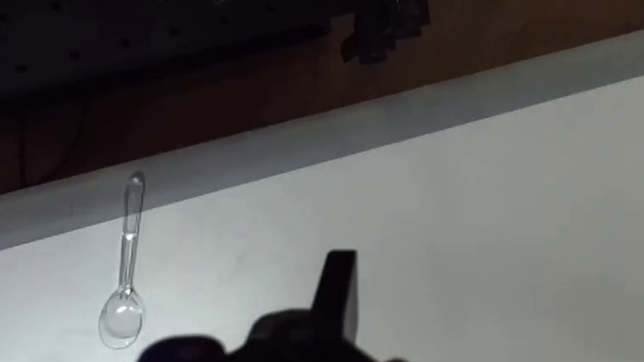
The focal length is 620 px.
The 3D distance between pixel (x=209, y=318) and pixel (x=508, y=14) comes to 40 in.
Measured from the camera, pixel (x=408, y=273) is 18 in away.
As for pixel (x=209, y=318) and pixel (x=269, y=359), the farther away is pixel (x=209, y=318).
From pixel (x=408, y=273) to pixel (x=196, y=326) it is 6 in.
Pixel (x=218, y=103) is farther from the camera than pixel (x=85, y=64) by 26 in.
